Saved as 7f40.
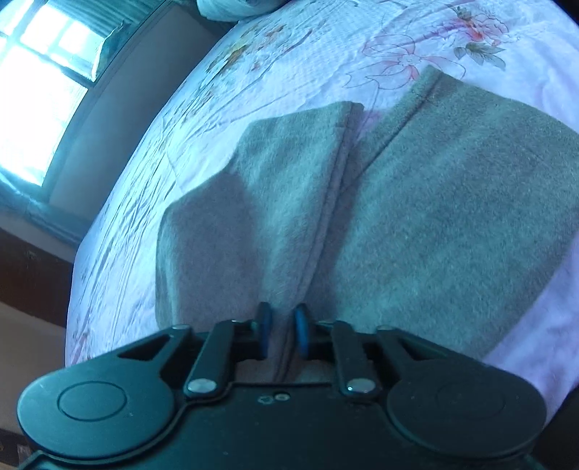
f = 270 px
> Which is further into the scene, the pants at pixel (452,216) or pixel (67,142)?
pixel (67,142)
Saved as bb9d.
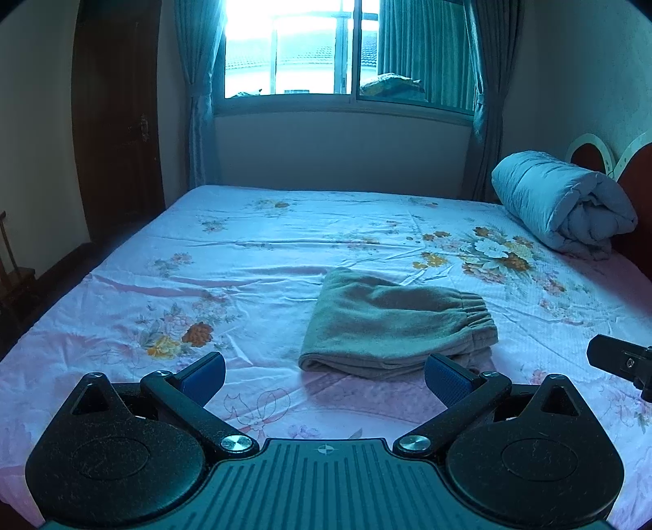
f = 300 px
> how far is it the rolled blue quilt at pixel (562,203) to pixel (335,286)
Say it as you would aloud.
eighty-four centimetres
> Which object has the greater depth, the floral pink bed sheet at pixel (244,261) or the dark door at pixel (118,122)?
the dark door
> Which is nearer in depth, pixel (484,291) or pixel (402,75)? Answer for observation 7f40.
pixel (484,291)
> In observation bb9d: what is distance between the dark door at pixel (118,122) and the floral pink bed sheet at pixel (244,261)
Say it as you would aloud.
one hundred eighty-one centimetres
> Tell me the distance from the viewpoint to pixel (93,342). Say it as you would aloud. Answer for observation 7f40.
forty-nine centimetres
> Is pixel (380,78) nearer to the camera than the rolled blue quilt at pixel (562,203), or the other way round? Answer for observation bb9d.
the rolled blue quilt at pixel (562,203)
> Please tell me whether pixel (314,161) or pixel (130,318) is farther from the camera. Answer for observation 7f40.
pixel (130,318)
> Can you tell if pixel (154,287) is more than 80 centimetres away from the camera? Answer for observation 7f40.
no
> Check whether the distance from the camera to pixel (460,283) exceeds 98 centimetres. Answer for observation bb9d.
no
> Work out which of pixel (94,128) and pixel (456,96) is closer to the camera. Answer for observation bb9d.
pixel (94,128)
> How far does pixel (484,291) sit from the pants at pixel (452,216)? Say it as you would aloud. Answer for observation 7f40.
four centimetres
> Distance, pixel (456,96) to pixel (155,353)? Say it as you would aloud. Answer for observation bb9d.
three hundred fifty-seven centimetres
